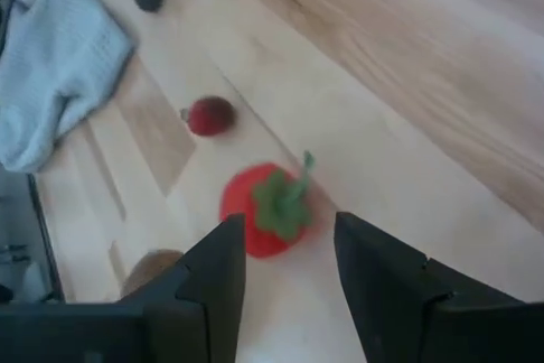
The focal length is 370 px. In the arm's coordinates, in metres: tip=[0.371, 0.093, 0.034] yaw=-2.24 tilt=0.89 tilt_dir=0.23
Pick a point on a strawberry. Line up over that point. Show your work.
Strawberry: at (266, 212)
Going straight down, the gripper lands at: (366, 224)
Offset right in the picture: about -0.023 m
Offset up in the picture: about 0.005 m
Picture right, in the arm's axes = (cos(yaw), sin(yaw)) = (cos(-2.24), sin(-2.24)) = (-0.620, -0.784)
Picture up, in the arm's axes = (-sin(yaw), cos(yaw)) = (0.784, -0.620)
Move = offset right * picture right + offset up * picture up = -0.023 * (-0.620, -0.784) + 0.005 * (0.784, -0.620) = (0.018, 0.015) m
Goal = tip + move = (0.371, 0.093) + (0.018, 0.015) = (0.389, 0.108) m
Distance to move = sqrt(0.018^2 + 0.015^2) = 0.023 m
Lined up before moving (within 0.02 m)? 0.023 >= 0.02, so no
